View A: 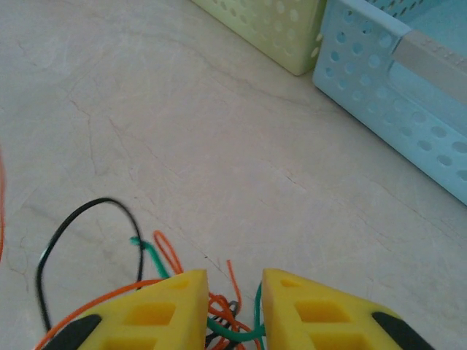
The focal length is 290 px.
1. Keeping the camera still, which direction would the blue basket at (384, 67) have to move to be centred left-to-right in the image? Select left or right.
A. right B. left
B. left
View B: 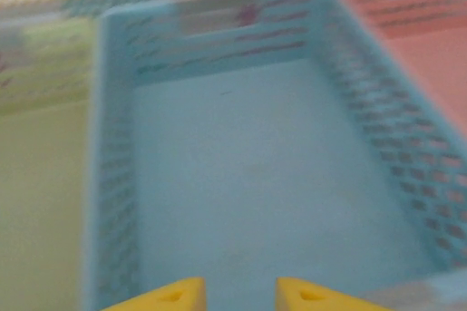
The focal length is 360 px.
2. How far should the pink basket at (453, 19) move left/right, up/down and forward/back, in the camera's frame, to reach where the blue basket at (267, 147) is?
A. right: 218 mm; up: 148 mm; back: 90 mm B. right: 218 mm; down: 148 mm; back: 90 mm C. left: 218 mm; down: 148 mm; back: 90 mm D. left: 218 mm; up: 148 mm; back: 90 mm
C. left: 218 mm; down: 148 mm; back: 90 mm
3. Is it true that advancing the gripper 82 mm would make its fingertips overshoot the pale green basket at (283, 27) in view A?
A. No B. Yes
A. No
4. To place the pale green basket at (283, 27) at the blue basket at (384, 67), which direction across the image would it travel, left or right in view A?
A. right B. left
A. right
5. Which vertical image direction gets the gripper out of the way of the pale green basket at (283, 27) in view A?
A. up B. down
B. down
